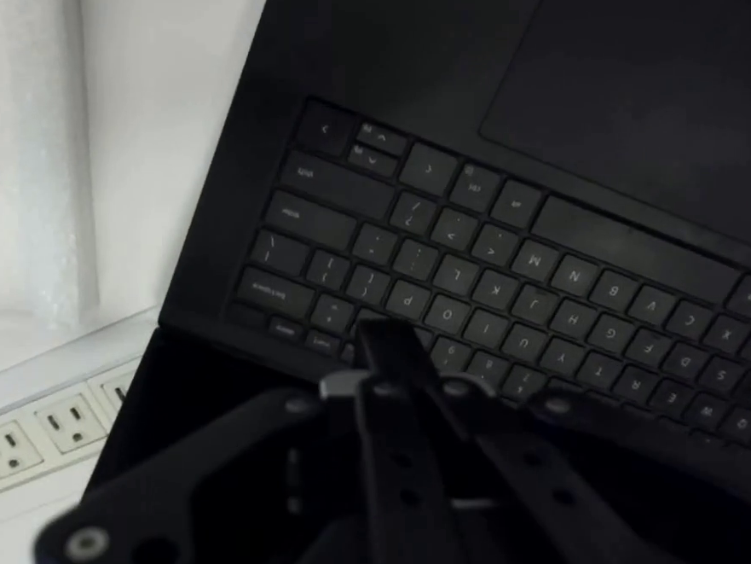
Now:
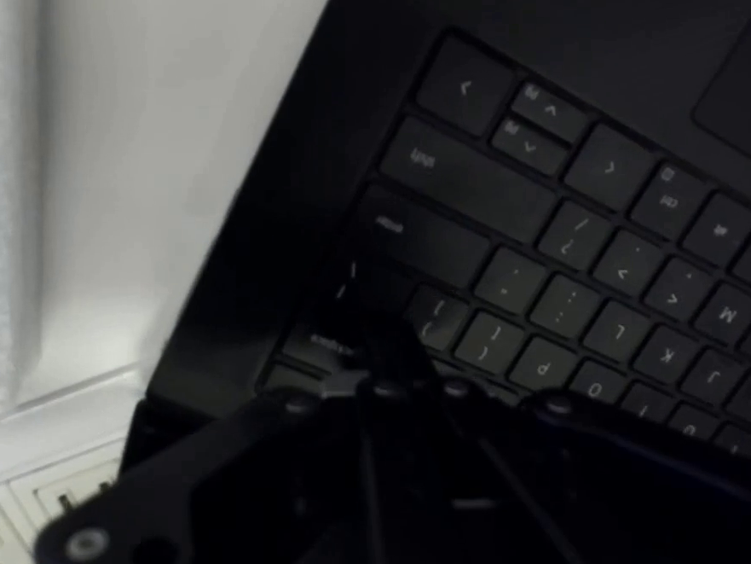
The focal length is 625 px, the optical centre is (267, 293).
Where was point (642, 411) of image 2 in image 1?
[487, 329]
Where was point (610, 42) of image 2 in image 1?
[413, 94]
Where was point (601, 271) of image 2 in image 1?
[436, 235]
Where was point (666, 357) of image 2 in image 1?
[495, 291]
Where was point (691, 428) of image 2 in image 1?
[525, 341]
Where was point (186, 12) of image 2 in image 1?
[161, 102]
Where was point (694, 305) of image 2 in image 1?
[509, 255]
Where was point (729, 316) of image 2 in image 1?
[536, 261]
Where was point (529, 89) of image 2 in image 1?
[366, 126]
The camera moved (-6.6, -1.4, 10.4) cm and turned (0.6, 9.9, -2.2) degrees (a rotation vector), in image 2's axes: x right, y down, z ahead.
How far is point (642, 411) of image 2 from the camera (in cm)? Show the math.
Match in image 1: (487, 329)
Lens distortion: small
Corrected for the turn = (487, 329) rotated by (-0.6, -9.9, 2.2) degrees = (370, 340)
Disparity in x = 370 − 642 = -272 px
Pixels from centre = 370 − 267 = 103 px
Depth = (focal length × move right − pixels from centre × move ahead) ÷ disparity = (625 × (-6.6) − 103 × 10.4) ÷ (-272) = (-4125 − 1071.2) ÷ (-272) = -5196.2 ÷ (-272) = 19.1 cm
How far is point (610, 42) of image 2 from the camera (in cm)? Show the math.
Match in image 1: (413, 94)
Lens distortion: small
Corrected for the turn = (413, 94) rotated by (-0.6, -9.9, 2.2) degrees = (309, 110)
Disparity in x = 309 − 610 = -301 px
Pixels from centre = 309 − 267 = 42 px
Depth = (focal length × move right − pixels from centre × move ahead) ÷ disparity = (625 × (-6.6) − 42 × 10.4) ÷ (-301) = (-4125 − 436.8) ÷ (-301) = -4561.8 ÷ (-301) = 15.2 cm
